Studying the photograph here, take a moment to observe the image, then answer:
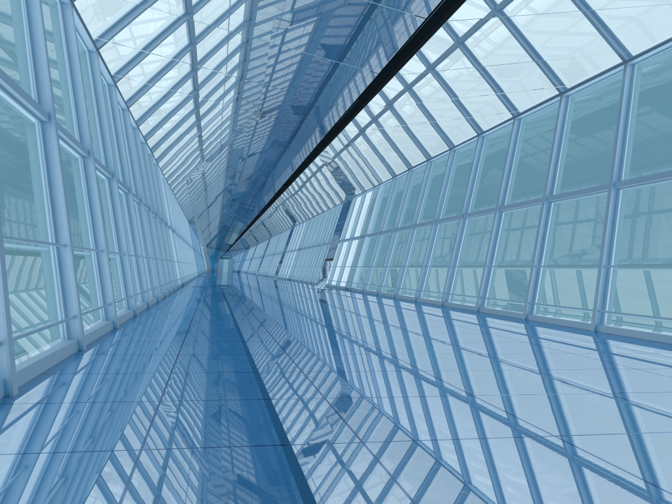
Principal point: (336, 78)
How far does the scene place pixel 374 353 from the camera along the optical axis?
5.53m

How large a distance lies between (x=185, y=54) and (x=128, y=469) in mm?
7609

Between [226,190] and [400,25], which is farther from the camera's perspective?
[226,190]

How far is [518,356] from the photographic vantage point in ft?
18.4

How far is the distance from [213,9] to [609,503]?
6.54 meters

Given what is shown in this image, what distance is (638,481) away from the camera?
2.23 m

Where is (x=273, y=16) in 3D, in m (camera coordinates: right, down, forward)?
(-0.82, -0.82, 7.25)

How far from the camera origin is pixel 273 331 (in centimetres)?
719

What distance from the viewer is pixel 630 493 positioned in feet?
6.89

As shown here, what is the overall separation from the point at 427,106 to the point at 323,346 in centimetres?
580

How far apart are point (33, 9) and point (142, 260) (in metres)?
6.54

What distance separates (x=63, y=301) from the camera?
533 centimetres

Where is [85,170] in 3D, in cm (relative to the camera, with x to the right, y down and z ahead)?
(-343, 125, 761)

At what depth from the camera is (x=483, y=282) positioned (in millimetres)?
12311

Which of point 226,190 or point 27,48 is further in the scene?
point 27,48

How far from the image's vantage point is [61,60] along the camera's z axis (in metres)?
27.4

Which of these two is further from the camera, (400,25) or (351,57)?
(351,57)

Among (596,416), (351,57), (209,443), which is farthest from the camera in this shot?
(351,57)

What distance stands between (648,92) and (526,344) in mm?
46609

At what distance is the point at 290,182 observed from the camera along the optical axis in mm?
19901

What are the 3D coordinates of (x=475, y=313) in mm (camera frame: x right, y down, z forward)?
(2890, 4860, 11515)

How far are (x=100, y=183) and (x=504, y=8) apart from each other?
1643 centimetres

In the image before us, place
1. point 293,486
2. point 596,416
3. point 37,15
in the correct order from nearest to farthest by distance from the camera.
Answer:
point 293,486, point 596,416, point 37,15
